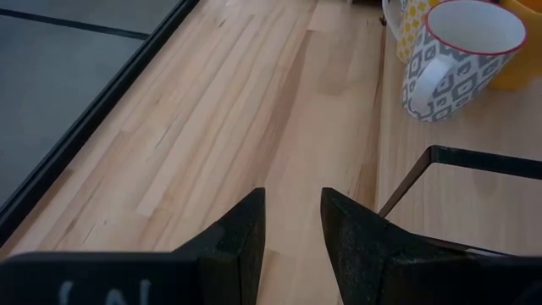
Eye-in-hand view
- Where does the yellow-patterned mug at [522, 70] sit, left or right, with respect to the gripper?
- right
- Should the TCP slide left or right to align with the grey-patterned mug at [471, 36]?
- right
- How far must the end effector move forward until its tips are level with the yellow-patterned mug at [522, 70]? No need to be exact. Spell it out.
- twenty-three centimetres
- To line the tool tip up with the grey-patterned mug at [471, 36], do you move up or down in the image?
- up
